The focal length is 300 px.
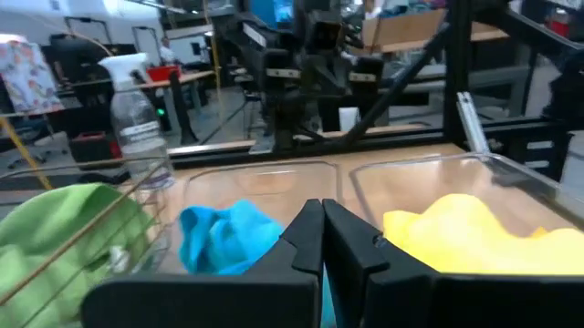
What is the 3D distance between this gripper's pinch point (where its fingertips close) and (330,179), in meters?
0.448

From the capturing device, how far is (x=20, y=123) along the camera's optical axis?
4.048 metres

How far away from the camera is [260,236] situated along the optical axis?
10.65 inches

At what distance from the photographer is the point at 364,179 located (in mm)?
535

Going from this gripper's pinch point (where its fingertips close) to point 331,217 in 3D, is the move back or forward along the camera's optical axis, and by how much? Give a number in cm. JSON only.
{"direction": "back", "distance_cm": 2.0}

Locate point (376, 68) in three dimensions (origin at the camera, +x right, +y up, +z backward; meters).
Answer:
(0.129, 0.154, -0.464)

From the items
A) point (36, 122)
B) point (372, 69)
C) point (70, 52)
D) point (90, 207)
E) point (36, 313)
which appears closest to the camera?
point (36, 313)

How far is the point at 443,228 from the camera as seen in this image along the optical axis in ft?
0.834

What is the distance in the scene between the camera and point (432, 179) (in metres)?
0.502

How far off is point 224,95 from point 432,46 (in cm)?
498.9

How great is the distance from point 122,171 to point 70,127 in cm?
391.9

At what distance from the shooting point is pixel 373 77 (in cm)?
46.8

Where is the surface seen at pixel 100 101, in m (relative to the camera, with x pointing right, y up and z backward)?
(-2.432, 0.821, -3.686)

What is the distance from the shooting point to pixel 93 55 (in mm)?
3730

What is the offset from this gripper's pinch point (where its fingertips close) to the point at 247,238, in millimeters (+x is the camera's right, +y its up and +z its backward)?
(-52, -46, -158)

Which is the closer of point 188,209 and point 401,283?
point 401,283

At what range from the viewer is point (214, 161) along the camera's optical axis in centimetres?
67.9

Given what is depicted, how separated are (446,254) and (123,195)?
1.090ft

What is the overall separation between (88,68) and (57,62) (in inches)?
11.79

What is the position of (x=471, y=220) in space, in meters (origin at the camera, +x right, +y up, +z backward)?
(0.162, -0.049, -0.268)

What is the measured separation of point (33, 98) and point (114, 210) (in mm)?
5194

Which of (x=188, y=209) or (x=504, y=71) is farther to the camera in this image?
(x=504, y=71)

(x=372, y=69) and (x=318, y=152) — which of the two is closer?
(x=372, y=69)

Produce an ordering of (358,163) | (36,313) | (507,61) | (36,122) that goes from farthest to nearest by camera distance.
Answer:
(36,122)
(507,61)
(358,163)
(36,313)

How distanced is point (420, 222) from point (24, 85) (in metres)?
5.561

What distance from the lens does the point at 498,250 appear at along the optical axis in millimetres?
229

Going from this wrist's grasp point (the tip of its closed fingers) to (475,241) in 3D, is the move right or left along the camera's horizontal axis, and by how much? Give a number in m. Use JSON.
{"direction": "right", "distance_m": 0.138}
